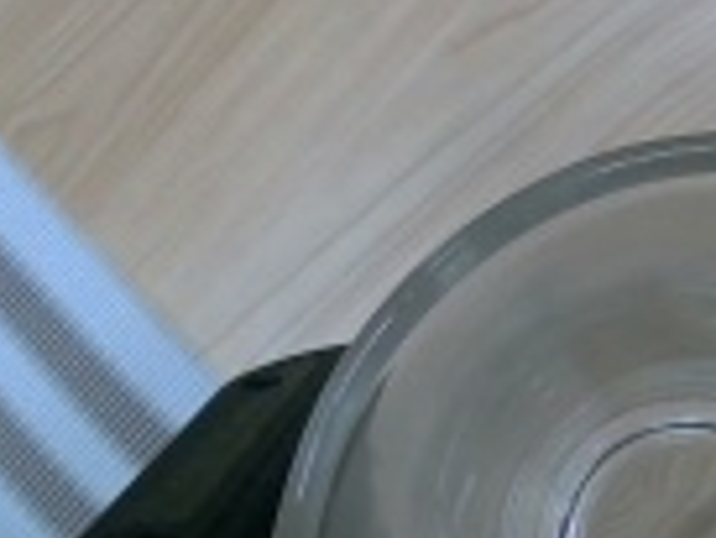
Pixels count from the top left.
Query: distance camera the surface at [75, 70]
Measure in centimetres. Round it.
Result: Approx. 28cm
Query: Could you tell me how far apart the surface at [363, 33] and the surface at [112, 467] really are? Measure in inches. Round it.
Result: Approx. 4in
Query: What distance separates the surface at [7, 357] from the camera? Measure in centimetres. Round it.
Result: Approx. 27cm
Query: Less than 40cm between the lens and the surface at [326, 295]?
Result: Yes
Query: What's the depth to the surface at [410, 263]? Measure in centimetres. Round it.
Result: Approx. 24cm
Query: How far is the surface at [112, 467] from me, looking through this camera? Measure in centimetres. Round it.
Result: Approx. 25cm
